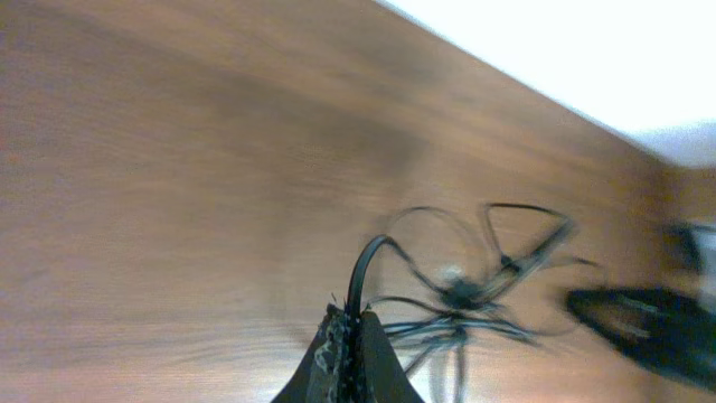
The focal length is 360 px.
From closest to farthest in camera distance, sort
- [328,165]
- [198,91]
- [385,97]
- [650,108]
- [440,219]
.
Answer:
[198,91]
[328,165]
[385,97]
[440,219]
[650,108]

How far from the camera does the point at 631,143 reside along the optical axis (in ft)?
2.386

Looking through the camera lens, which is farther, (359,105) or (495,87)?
(495,87)

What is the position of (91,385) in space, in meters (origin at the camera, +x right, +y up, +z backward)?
(-0.214, -0.147, -0.288)

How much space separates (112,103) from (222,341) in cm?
23.0

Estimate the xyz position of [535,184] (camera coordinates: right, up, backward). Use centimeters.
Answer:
(27.9, 2.8, -57.1)

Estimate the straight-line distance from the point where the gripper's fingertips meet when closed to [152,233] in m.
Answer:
0.280

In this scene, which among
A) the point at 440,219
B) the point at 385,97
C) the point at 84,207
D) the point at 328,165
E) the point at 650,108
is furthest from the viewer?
the point at 650,108

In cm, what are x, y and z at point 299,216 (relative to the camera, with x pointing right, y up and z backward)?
(-6.2, -1.5, -37.8)

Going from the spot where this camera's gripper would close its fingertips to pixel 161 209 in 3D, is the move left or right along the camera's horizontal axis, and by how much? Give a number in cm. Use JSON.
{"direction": "left", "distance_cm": 17.1}

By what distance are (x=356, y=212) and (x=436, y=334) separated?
197mm

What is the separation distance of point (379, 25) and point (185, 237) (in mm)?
323

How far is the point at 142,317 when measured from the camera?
0.306m

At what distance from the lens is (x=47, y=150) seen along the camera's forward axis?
27.9 cm

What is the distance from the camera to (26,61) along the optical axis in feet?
0.900

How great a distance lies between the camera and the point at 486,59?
1.714ft

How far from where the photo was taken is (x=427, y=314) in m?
0.459

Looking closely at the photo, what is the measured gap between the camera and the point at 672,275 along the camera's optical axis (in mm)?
805

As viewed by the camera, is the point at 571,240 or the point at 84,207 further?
the point at 571,240

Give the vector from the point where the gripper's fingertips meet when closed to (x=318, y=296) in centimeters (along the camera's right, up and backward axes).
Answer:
(-4.2, -6.6, -29.1)

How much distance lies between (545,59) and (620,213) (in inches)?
15.03

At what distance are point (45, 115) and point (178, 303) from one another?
0.183 m

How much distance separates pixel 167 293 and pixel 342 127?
0.786 feet

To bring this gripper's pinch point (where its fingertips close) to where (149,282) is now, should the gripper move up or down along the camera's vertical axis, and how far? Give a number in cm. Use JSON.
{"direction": "down", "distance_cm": 3.5}

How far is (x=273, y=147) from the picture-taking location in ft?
1.203

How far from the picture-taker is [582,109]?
62.6 cm

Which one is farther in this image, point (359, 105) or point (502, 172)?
point (502, 172)
